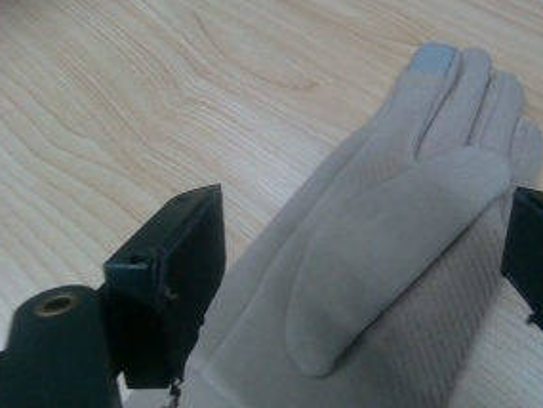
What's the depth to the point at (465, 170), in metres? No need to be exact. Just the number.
0.16

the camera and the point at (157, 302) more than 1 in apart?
Yes

